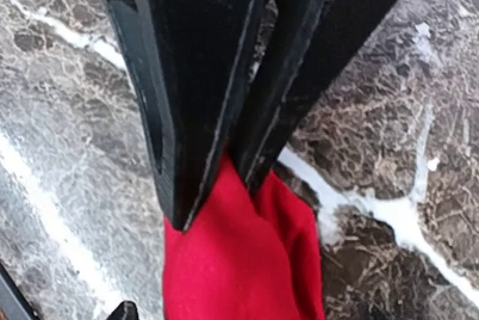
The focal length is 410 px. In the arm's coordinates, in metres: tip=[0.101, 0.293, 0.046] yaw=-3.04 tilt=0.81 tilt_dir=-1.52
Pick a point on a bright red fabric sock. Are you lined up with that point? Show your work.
Bright red fabric sock: pixel (243, 274)
Going straight down, the gripper lands at: (244, 297)
Offset right in the picture ≈ 0.001 m
Offset up in the picture ≈ 0.005 m
Picture right, in the arm's axes = (cos(yaw), sin(yaw)) = (cos(-3.04), sin(-3.04)) = (-0.995, -0.101)
Picture up, in the arm's axes = (-sin(yaw), cos(yaw)) = (0.101, -0.995)
Move = offset right · picture right + offset up · picture up = 0.001 · (-0.995, -0.101) + 0.005 · (0.101, -0.995) = (0.000, -0.005) m
Goal = tip + move = (0.101, 0.293) + (0.000, -0.005) = (0.101, 0.288) m
Length of the move = √(0.000² + (-0.005)²) = 0.005 m
Lined up (within 0.02 m)? 0.005 < 0.02, so yes
